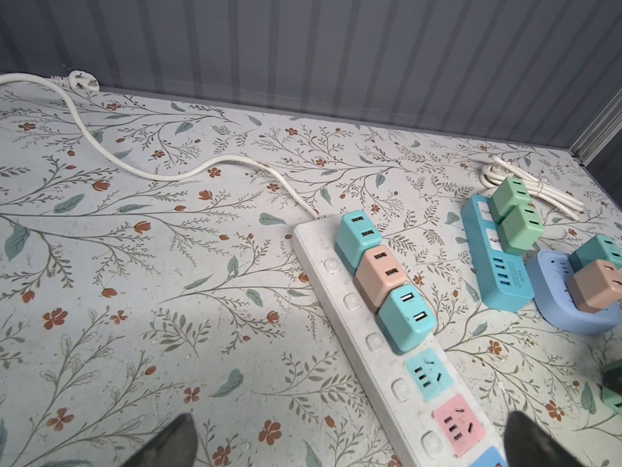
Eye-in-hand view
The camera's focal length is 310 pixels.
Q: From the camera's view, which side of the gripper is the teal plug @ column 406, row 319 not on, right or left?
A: Left
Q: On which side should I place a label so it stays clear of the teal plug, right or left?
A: Left
